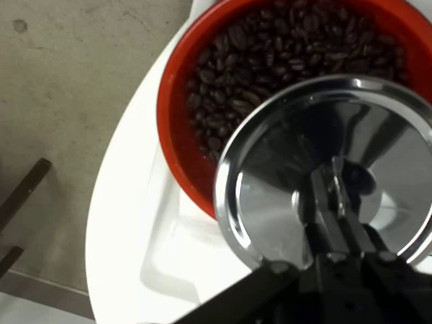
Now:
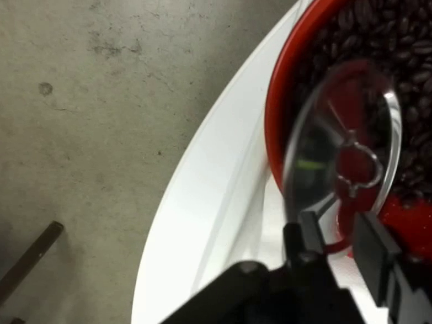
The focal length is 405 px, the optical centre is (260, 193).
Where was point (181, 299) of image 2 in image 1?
[126, 255]
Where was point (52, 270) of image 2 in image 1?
[44, 204]
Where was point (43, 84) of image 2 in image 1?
[17, 21]
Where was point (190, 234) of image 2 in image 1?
[127, 202]
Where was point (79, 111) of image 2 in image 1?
[56, 49]
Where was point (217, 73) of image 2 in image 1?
hidden
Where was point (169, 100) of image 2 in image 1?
[146, 40]
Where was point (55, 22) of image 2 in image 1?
out of view
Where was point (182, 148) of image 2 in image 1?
hidden
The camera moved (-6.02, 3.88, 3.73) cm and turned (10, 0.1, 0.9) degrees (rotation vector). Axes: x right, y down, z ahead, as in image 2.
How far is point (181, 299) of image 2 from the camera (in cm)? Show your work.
In image 1: (126, 255)
Lens distortion: small
Without the rotation = (126, 255) rotated by (-10, -0.1, -0.9) degrees = (121, 332)
Shift in x = 121 − 181 = -60 px
Pixels from centre = 121 − 260 = -139 px
Depth = (focal length × move right − pixels from centre × move ahead) / shift = (405 × (-6.02) − (-139) × 3.73) / (-60) = (-2438.1 − (-518.47)) / (-60) = -1919.63 / (-60) = 32.0 cm
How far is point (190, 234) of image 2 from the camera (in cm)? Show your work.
In image 1: (127, 202)
Lens distortion: small
Without the rotation = (127, 202) rotated by (-10, -0.1, -0.9) degrees = (124, 276)
Shift in x = 124 − 190 = -66 px
Pixels from centre = 124 − 260 = -136 px
Depth = (focal length × move right − pixels from centre × move ahead) / shift = (405 × (-6.02) − (-136) × 3.73) / (-66) = (-2438.1 − (-507.28)) / (-66) = -1930.82 / (-66) = 29.3 cm
